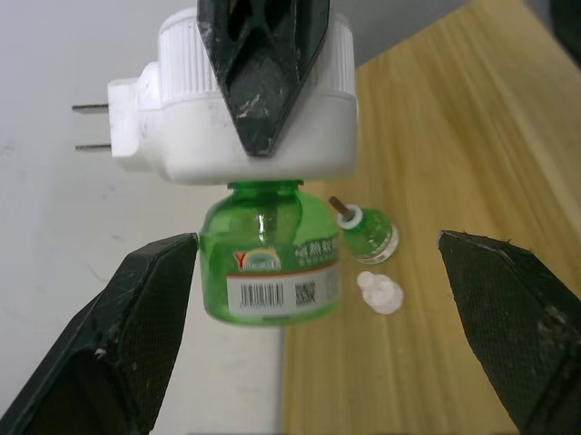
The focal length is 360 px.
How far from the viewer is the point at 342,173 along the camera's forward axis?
0.099m

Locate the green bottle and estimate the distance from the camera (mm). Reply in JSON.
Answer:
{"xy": [269, 253], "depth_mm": 95}

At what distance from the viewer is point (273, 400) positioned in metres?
0.304

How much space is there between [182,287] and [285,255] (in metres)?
0.027

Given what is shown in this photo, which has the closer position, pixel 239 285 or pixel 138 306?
pixel 138 306

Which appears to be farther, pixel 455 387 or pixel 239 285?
pixel 455 387

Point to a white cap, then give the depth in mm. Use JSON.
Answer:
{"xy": [379, 293], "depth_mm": 282}

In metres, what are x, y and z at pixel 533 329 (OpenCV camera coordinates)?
(0.045, 0.020, 0.064)

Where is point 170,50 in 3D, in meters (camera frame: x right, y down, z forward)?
(-0.028, -0.040, 0.085)

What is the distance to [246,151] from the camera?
0.268ft

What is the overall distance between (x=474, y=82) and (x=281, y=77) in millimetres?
358

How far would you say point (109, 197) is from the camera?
24.3cm

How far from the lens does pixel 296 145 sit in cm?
8.6

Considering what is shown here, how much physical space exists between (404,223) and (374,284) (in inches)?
2.80

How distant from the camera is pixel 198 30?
82mm

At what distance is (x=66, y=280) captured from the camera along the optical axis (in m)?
0.204

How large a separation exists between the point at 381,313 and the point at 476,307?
8.47 inches

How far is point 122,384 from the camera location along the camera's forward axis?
61 millimetres

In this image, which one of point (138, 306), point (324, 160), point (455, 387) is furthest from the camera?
point (455, 387)
